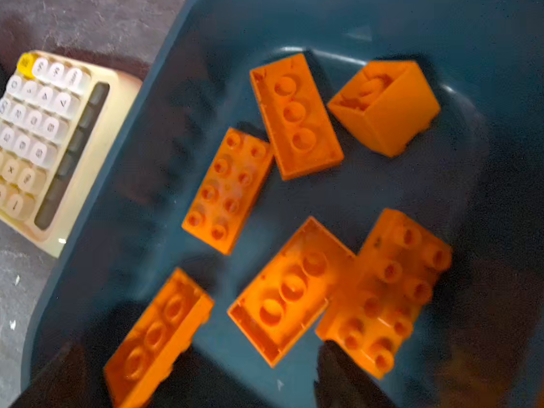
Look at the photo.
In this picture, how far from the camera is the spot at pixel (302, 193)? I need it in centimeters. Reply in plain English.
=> Along the camera's viewing axis, the spot at pixel (302, 193) is 19.2 centimeters out.
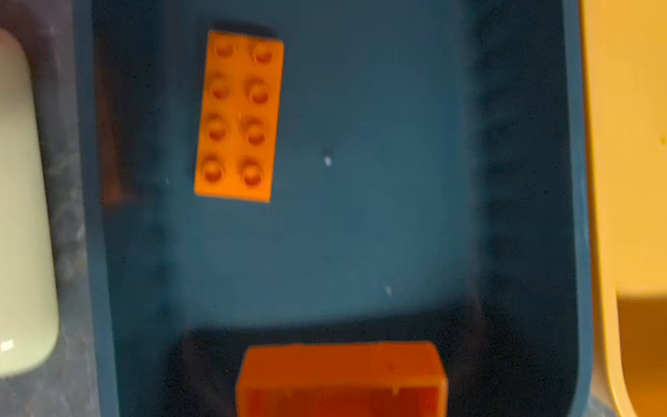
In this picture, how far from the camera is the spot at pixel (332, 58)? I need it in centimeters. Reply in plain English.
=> Along the camera's viewing axis, the spot at pixel (332, 58) is 22.1 centimeters out.
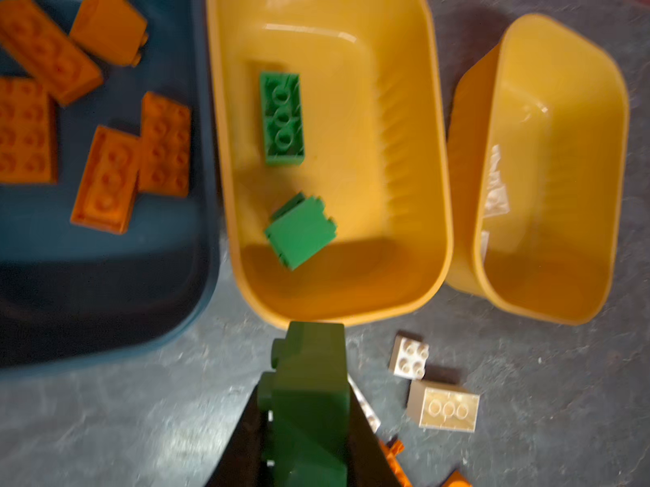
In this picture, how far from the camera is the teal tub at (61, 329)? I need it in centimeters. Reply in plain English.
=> Along the camera's viewing axis, the teal tub at (61, 329) is 16.8 centimeters out.
